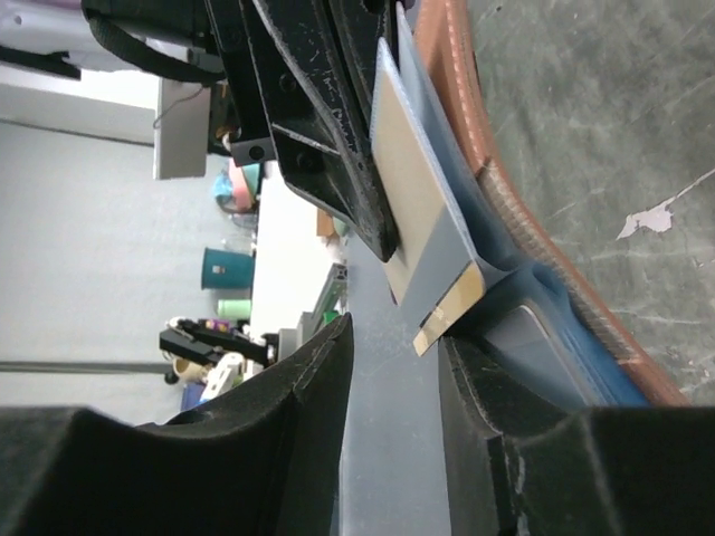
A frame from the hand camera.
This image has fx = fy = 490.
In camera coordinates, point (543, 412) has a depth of 7 cm.
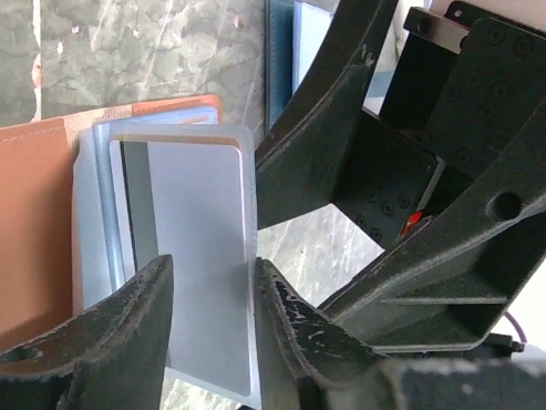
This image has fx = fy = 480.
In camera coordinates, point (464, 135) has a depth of 18 cm.
